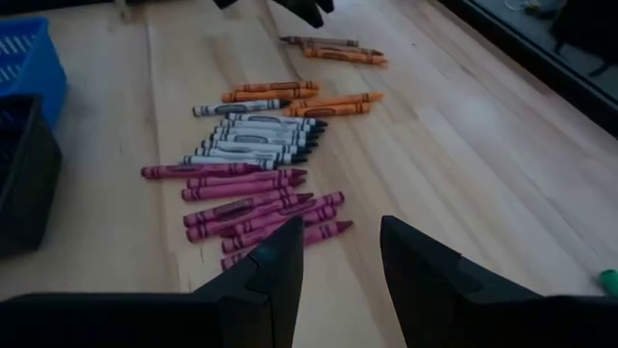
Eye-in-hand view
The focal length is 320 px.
If the image were rotated by four quarter turns, would the black basket at (31, 156) sit on the right or left? left
I want a half-size crop that includes the grey crayon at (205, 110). Which half do I discard, right or left? right
